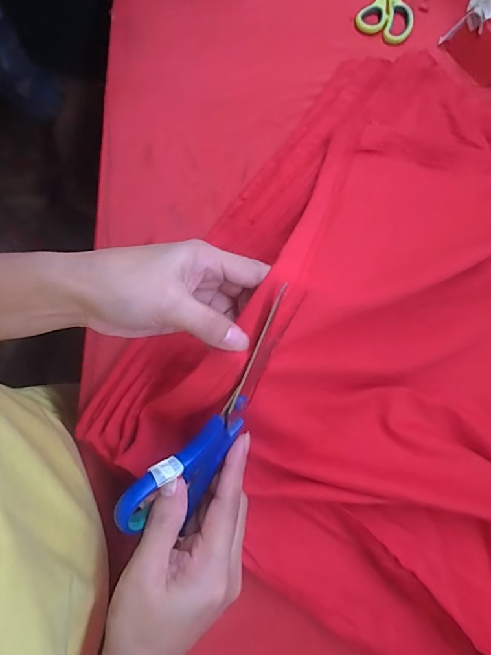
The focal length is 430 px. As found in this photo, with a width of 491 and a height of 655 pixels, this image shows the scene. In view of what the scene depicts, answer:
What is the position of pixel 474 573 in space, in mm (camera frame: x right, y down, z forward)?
(162, 174, 335)

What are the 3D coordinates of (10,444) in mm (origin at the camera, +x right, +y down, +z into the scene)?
(-138, 68, 247)

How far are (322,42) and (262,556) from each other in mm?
578

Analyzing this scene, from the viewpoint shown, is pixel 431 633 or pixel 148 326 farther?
pixel 431 633

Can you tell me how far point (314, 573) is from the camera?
353mm

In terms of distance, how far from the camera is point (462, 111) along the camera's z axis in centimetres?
47.7

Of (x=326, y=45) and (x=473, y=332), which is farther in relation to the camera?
(x=326, y=45)

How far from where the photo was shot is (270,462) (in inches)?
13.48

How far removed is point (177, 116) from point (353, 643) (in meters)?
0.530

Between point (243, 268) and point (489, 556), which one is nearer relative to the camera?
point (243, 268)

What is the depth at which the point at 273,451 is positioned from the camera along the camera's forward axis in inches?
13.49

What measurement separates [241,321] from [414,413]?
192 millimetres

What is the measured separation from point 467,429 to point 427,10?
55.6 centimetres

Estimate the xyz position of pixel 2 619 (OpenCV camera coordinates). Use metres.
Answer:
(-0.108, 0.128, 0.194)

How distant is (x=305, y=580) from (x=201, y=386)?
18.6 cm

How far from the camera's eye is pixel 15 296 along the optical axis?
256 millimetres

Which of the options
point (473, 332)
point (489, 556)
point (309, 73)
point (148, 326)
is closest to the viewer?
point (148, 326)

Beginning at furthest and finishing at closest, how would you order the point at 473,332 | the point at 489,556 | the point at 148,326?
1. the point at 473,332
2. the point at 489,556
3. the point at 148,326

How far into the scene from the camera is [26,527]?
0.235 metres

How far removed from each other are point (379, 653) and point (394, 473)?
13.1 cm

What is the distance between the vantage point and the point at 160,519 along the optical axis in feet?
0.828

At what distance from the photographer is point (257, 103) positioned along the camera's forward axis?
49.3 centimetres

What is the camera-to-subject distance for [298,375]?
1.003ft
